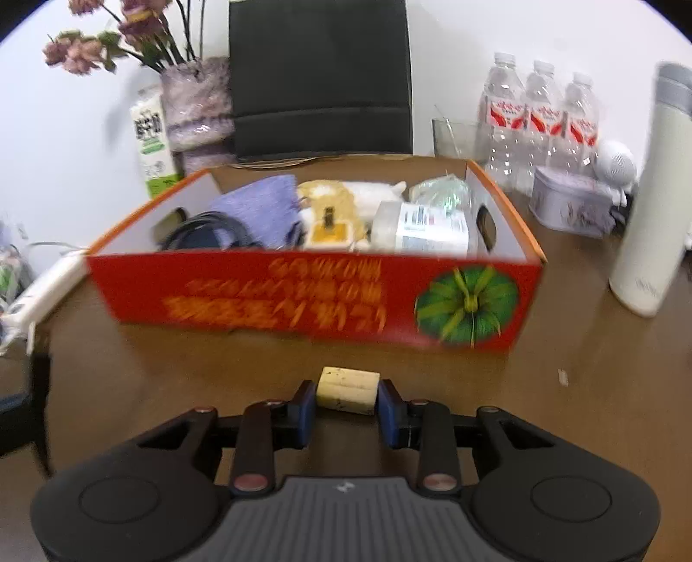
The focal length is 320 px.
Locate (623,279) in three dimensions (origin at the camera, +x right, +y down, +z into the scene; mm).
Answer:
(250, -29, 212)

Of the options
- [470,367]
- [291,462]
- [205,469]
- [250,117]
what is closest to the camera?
[205,469]

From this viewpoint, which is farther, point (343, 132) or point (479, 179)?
point (343, 132)

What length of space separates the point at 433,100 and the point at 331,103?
0.17 m

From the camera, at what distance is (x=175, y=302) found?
19.9cm

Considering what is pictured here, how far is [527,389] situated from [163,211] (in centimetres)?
35.3

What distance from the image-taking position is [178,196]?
1.001 feet

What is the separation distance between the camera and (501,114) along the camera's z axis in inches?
13.95

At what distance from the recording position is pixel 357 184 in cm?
29.8

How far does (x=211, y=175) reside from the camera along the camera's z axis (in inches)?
14.10

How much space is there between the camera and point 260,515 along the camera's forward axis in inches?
1.82

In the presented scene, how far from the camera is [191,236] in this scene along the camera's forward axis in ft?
0.91

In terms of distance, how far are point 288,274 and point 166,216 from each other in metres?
0.21

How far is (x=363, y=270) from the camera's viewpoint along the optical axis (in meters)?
0.16

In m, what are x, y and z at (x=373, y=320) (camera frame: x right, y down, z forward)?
(0.014, 0.005, 0.181)

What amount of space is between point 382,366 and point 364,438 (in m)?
0.05

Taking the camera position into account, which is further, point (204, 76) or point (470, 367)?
point (204, 76)

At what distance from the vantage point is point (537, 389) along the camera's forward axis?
164 millimetres

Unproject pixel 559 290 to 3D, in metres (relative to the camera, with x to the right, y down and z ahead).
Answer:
(0.182, -0.018, 0.237)

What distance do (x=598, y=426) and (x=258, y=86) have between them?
0.51 m

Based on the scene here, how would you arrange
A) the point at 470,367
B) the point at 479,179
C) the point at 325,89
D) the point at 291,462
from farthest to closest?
the point at 325,89 > the point at 479,179 > the point at 470,367 > the point at 291,462

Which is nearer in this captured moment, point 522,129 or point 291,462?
point 291,462

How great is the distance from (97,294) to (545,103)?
24.88 inches
